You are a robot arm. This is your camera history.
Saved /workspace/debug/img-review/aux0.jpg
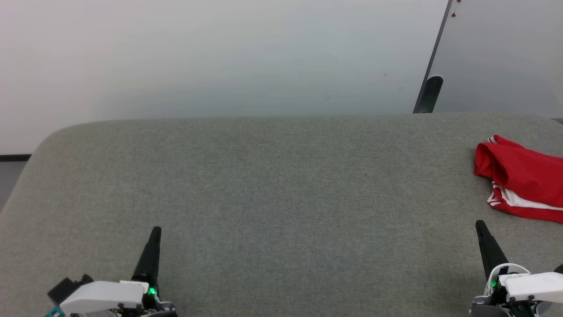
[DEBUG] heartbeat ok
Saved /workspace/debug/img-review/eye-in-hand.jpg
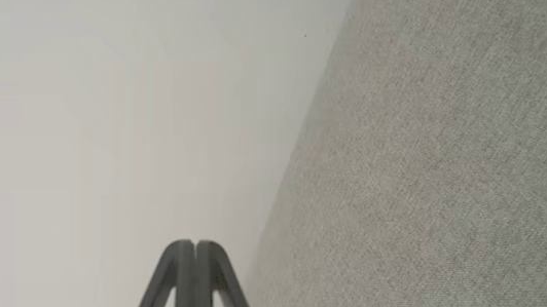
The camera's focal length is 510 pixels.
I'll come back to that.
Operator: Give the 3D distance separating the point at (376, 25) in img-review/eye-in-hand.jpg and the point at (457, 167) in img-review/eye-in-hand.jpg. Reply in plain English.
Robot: approx 5.0 inches
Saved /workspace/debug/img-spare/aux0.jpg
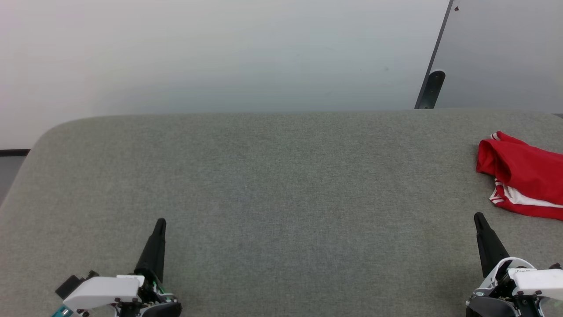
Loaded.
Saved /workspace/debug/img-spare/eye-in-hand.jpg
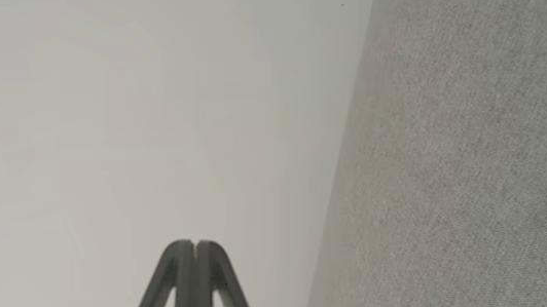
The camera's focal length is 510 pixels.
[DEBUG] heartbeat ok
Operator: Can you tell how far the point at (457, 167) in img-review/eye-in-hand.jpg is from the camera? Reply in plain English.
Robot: Roughly 8.8 inches from the viewpoint.
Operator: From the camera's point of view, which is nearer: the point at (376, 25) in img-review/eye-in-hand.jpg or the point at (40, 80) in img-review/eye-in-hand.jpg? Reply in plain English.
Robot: The point at (376, 25) in img-review/eye-in-hand.jpg is the nearer one.
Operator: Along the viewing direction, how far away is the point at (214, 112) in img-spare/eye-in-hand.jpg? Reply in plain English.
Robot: The camera is 22.2 inches from the point at (214, 112) in img-spare/eye-in-hand.jpg.
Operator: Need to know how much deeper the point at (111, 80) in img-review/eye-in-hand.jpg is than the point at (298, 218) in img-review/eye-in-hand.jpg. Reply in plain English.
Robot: By about 6.4 inches.
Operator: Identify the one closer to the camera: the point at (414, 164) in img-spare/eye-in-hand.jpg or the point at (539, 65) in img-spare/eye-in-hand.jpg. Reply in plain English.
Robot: The point at (539, 65) in img-spare/eye-in-hand.jpg is closer to the camera.
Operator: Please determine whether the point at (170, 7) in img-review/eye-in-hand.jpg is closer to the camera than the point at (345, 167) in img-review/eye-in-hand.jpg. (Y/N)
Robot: N.
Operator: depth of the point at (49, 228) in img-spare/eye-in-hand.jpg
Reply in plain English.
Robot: 22.2 inches.
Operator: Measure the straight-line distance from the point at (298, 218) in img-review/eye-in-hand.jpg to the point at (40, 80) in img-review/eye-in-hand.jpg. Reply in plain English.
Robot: Approximately 12.9 inches.
